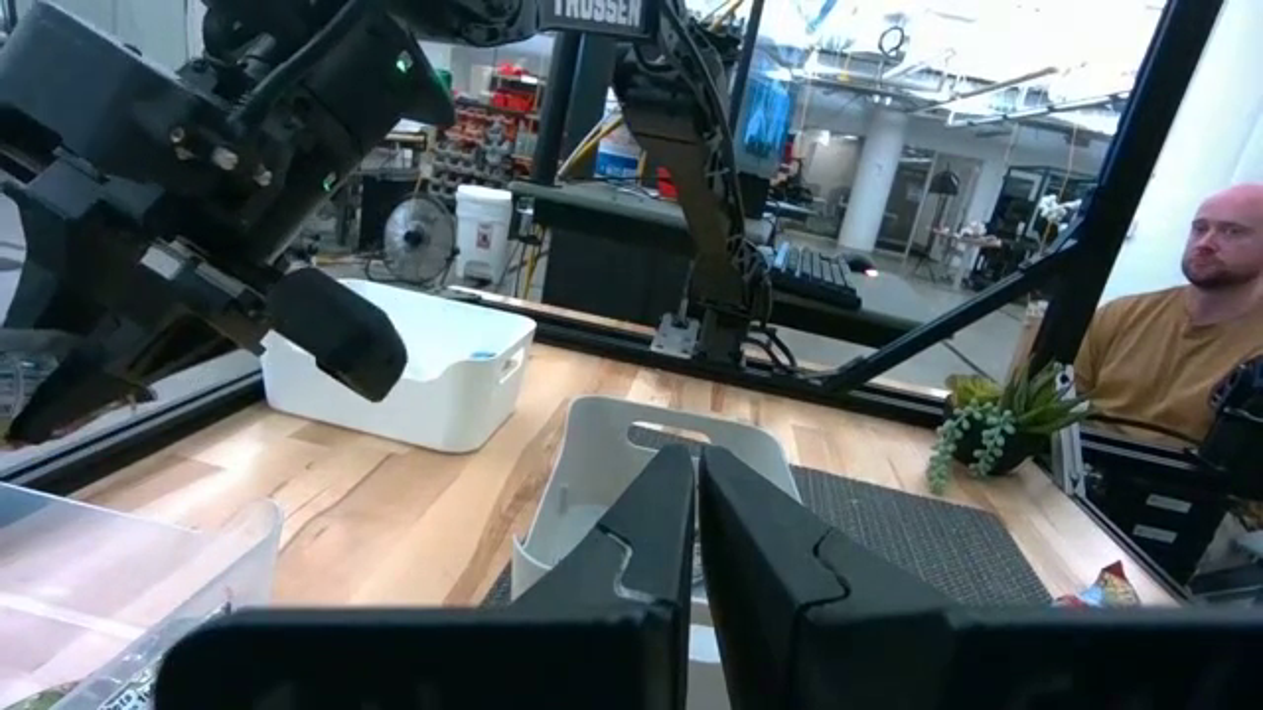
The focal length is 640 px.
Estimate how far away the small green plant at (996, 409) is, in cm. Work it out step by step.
Real size ≈ 18.4 cm
Edges: (933, 447), (1061, 372)
Size in the image = √((1061 - 933)² + (447 - 372)²) = 148 px
Distance from the camera = focal length · real size / size in the image = 640 · 18.4 / 148 = 79.6 cm
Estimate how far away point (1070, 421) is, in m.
0.76
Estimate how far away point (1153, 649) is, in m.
0.04
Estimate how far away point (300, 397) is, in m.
0.61
